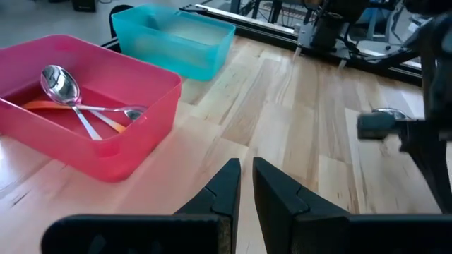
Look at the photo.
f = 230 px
> Before grasping the handle at pixel (92,131), does the gripper need to go left?
yes
